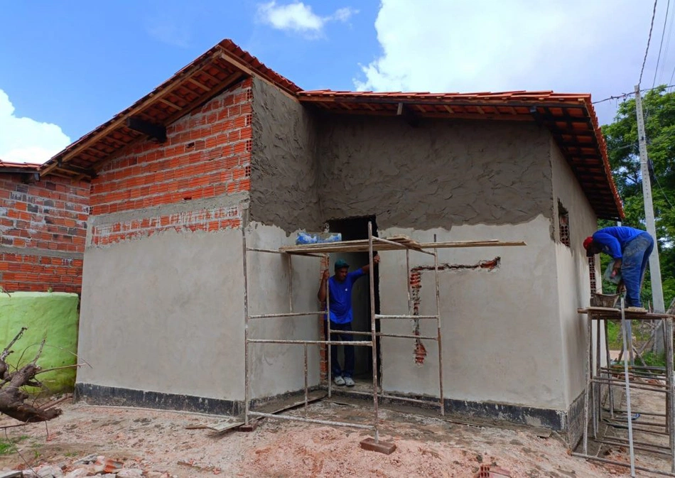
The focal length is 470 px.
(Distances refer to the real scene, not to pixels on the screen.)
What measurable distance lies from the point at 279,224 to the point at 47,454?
3.78 metres

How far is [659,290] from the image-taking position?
13.4 metres

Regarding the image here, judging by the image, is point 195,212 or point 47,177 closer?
point 195,212

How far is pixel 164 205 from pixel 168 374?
247cm

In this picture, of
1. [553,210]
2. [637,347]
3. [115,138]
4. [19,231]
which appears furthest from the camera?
[637,347]

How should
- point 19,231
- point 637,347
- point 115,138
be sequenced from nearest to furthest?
point 115,138 → point 19,231 → point 637,347

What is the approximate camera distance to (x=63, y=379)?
798cm

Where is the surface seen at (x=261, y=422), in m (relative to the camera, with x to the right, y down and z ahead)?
(-0.92, 2.25, 5.73)

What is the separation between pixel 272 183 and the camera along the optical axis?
6621 mm

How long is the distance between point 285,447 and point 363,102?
178 inches

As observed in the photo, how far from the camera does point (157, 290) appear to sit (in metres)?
6.92

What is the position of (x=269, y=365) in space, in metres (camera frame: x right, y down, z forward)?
(-0.91, 1.69, 6.27)

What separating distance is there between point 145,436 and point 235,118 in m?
4.23

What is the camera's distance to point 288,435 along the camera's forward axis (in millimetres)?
5211

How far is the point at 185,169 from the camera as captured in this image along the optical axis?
6914 millimetres

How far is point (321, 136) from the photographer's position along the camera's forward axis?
7.69m

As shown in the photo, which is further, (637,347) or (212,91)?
(637,347)

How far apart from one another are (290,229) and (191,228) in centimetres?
141

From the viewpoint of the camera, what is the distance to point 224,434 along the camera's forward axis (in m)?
5.40

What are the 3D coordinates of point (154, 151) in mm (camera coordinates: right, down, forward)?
(-2834, -1354, 7262)

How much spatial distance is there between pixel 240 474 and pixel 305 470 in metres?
0.62

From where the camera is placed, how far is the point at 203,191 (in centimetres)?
666

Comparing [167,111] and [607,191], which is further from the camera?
[607,191]
